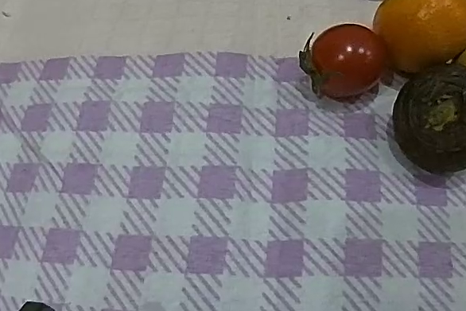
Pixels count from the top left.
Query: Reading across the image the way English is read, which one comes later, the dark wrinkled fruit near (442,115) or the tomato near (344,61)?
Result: the dark wrinkled fruit
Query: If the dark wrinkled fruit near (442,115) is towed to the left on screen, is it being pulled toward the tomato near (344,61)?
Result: yes
